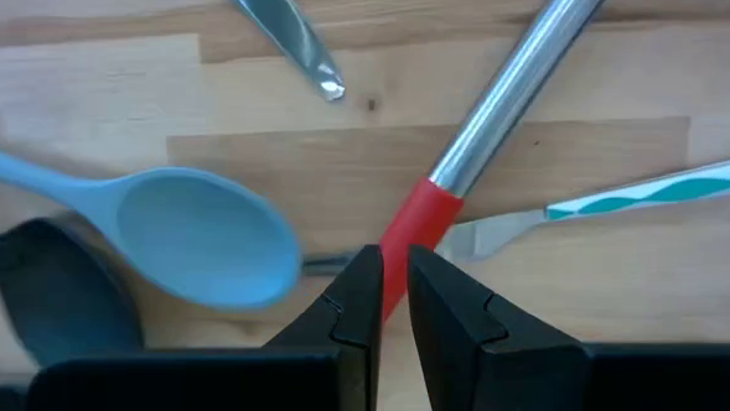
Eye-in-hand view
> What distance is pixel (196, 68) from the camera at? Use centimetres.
The depth is 17.2 cm.
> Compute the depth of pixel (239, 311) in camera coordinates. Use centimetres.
The camera is 19.3 cm from pixel (239, 311).
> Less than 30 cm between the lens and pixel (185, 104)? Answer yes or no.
yes
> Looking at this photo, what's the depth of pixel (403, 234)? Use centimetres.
It's roughly 15.8 cm from the lens.
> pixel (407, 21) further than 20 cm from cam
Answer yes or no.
no
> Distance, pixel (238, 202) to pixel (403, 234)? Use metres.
They're about 0.068 m apart.
